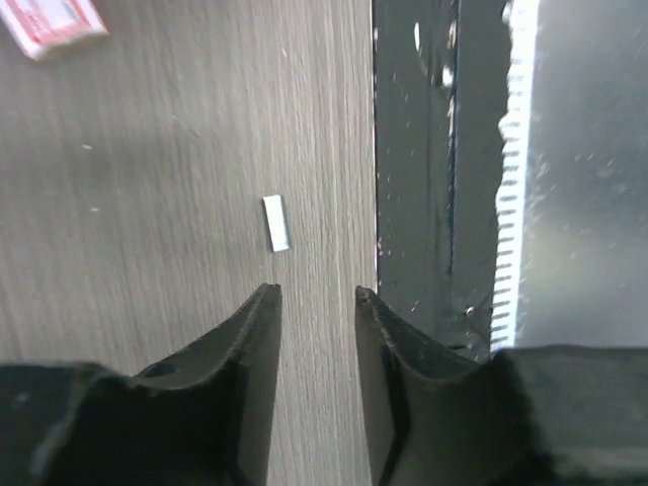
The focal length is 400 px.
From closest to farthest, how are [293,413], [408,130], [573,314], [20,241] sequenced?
[20,241]
[408,130]
[293,413]
[573,314]

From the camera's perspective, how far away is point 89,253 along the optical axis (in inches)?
9.01

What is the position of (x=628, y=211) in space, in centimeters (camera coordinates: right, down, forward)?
(26.9, -3.0, 34.8)

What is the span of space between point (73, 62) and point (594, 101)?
14.32 inches

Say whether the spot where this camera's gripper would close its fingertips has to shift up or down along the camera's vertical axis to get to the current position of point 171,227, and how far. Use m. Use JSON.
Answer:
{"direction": "up", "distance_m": 0.029}

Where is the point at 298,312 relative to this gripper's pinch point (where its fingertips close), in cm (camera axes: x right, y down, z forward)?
(-1.5, 2.8, 12.7)

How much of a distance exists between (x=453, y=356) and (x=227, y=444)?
47mm

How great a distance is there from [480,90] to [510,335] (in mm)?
202

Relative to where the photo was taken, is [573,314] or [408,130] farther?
[573,314]

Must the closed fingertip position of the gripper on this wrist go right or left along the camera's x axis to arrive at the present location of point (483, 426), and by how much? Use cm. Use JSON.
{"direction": "right", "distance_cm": 2.0}

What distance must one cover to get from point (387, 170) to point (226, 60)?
0.123 metres

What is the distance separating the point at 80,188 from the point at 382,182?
185 mm

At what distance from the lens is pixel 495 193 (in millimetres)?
303

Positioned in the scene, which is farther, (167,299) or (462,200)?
(462,200)

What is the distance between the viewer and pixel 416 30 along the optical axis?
0.259 m

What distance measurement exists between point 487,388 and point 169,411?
0.120 ft

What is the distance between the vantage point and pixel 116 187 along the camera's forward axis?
8.90 inches

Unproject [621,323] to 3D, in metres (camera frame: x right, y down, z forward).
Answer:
(0.285, 0.075, 0.378)

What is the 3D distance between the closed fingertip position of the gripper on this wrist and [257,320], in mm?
46

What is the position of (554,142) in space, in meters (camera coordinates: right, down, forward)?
(0.180, -0.081, 0.310)

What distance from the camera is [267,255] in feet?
0.858

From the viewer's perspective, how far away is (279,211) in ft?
0.844

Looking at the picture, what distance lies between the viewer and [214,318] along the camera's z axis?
0.851ft

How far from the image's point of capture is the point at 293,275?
270 mm

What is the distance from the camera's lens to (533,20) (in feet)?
0.925

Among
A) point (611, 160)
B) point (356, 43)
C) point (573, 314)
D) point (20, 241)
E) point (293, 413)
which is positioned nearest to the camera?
point (20, 241)

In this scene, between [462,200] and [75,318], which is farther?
[462,200]
